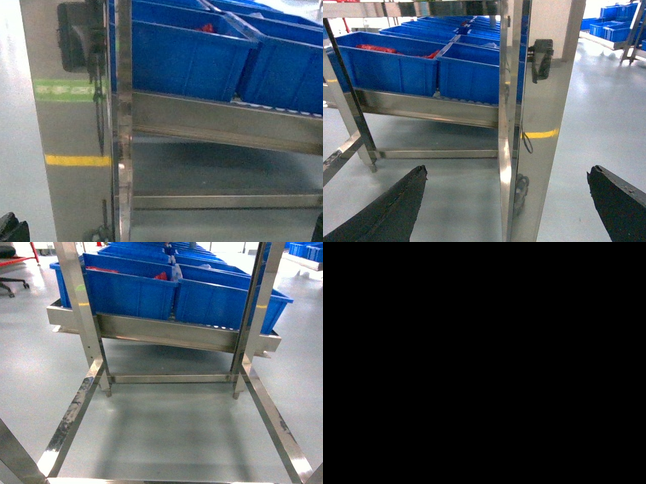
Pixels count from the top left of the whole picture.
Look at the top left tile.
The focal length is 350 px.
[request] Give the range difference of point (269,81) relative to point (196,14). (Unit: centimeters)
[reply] -23.1 cm
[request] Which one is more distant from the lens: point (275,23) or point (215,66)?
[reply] point (275,23)
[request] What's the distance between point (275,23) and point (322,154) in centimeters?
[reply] 48.2 cm
